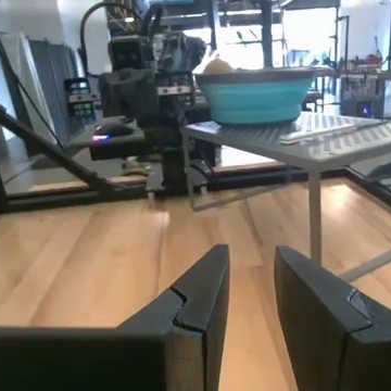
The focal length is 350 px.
Which vertical way does the arm shift, in its camera's picture, to aim straight at the bowl @ (258,93)? up
How far forward, along the gripper's axis, is the bowl @ (258,93) from the tips of the jaws? Answer in cm. Leave out the unit. 40
